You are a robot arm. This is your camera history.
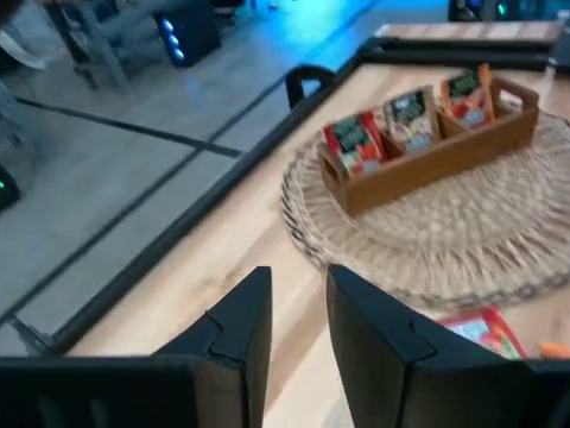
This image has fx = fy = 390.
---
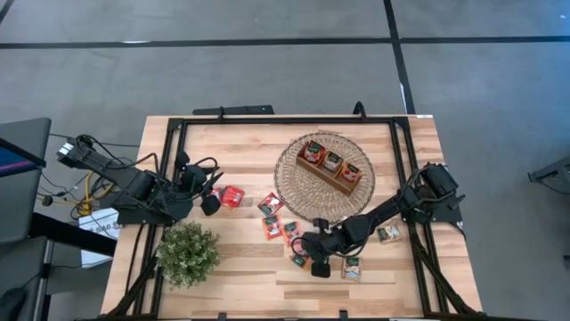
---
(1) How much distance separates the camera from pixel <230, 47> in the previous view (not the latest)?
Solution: 3.52 m
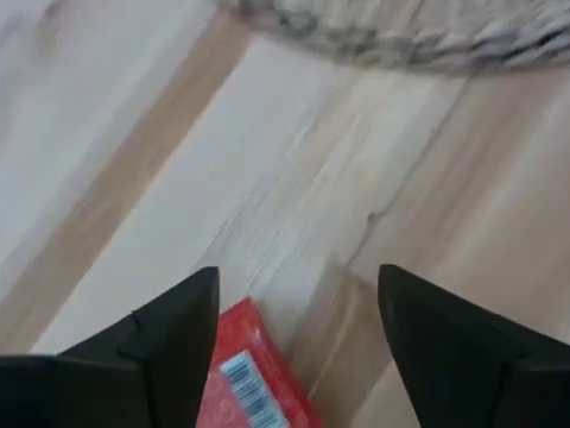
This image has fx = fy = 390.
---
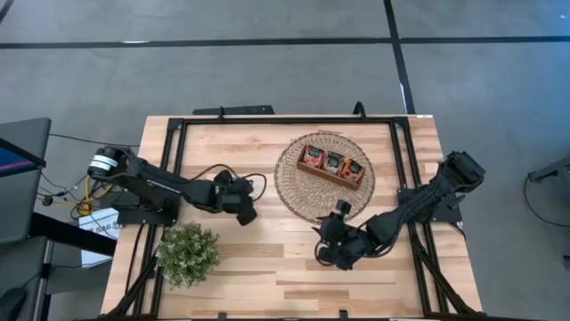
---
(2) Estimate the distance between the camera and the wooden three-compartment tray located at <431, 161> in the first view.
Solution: 0.44 m
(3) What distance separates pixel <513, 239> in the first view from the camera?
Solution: 0.39 m
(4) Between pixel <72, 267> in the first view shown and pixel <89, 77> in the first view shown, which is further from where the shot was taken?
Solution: Pixel <89, 77> in the first view shown
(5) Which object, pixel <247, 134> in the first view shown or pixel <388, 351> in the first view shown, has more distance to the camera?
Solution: Pixel <247, 134> in the first view shown
